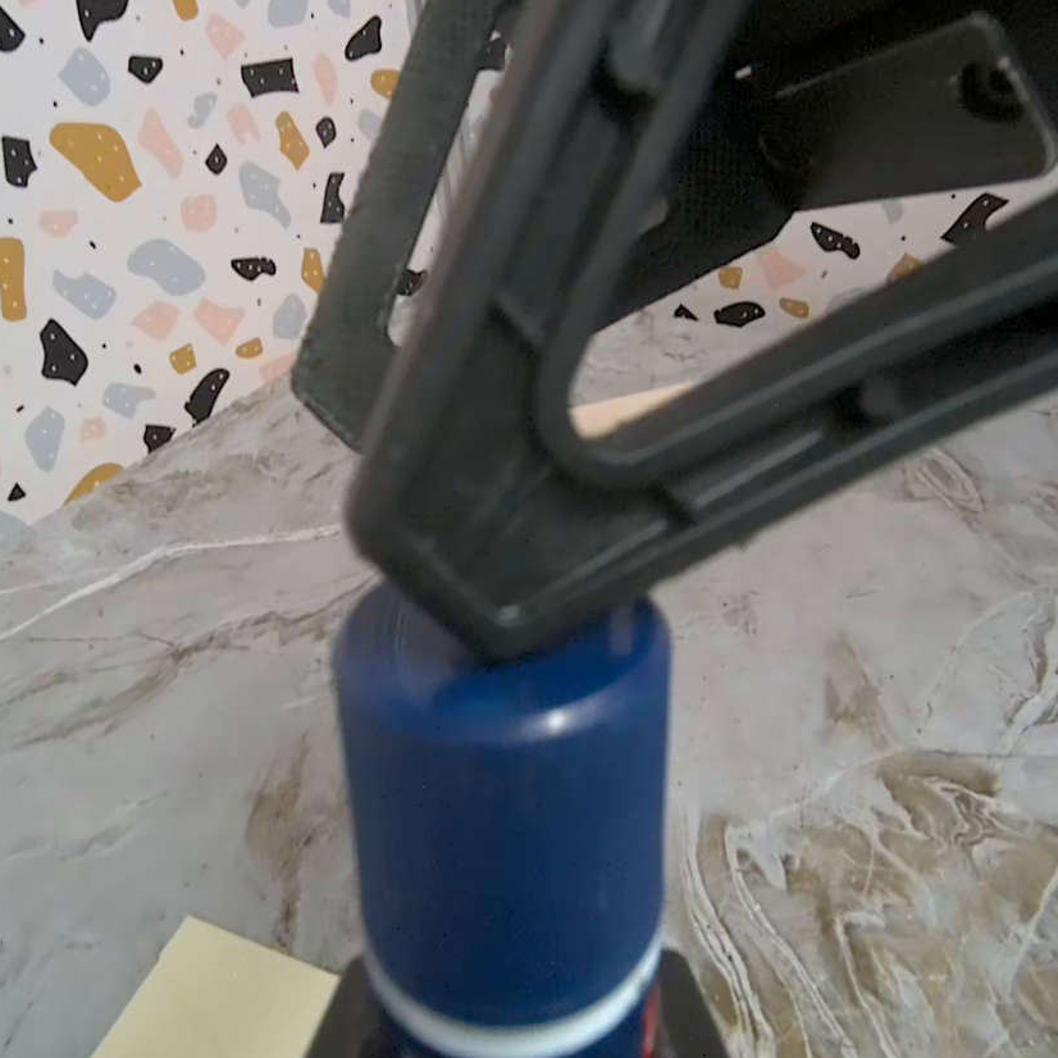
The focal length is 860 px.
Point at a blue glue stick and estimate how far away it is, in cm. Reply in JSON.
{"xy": [524, 728], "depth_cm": 5.6}
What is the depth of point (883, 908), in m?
0.31
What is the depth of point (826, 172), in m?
0.13
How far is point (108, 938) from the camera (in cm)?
33.5
